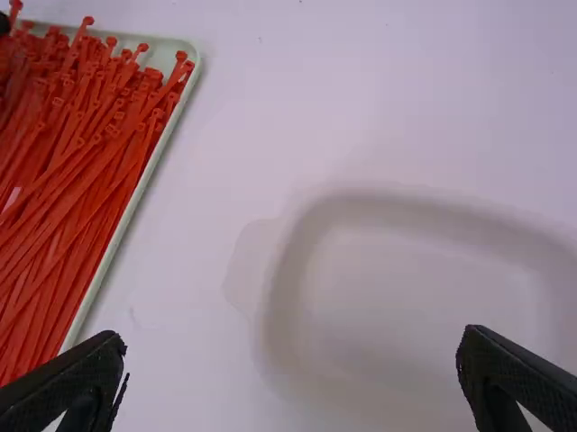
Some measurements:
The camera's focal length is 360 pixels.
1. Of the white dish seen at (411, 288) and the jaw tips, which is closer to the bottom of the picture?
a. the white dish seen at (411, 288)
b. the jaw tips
b
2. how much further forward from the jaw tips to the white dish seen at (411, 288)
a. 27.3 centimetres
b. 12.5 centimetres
b
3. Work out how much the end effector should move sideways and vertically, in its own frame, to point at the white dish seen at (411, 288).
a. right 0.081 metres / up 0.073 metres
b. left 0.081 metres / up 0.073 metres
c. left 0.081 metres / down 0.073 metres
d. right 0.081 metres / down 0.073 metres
d
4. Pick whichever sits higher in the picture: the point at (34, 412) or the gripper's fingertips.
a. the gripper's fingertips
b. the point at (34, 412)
a
